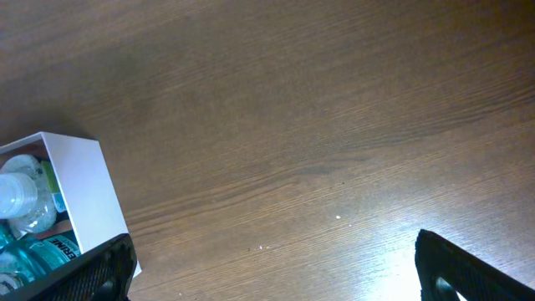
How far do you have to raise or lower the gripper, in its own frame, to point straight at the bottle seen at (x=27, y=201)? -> Shift 8.0 centimeters down.
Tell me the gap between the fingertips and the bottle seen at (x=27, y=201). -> Around 27.8 centimeters to the bottle seen at (x=27, y=201).
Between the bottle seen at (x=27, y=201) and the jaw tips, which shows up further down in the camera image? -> The jaw tips are further down in the camera image.
